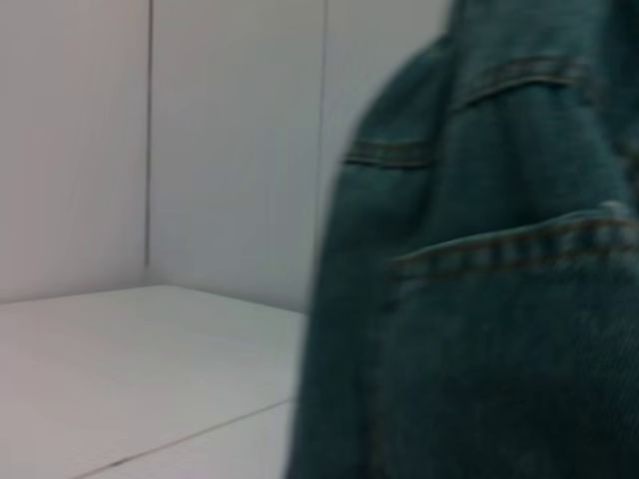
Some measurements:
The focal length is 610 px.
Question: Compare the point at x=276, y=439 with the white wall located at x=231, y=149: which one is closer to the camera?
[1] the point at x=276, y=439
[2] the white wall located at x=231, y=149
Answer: [1] the point at x=276, y=439

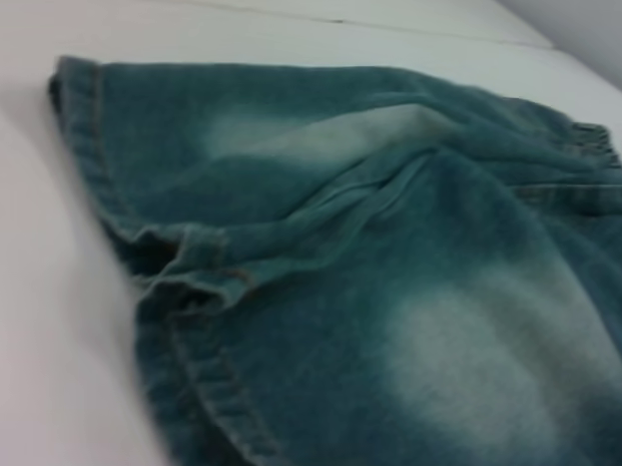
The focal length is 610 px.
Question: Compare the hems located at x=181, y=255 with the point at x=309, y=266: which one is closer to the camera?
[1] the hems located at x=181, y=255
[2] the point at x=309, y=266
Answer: [1] the hems located at x=181, y=255

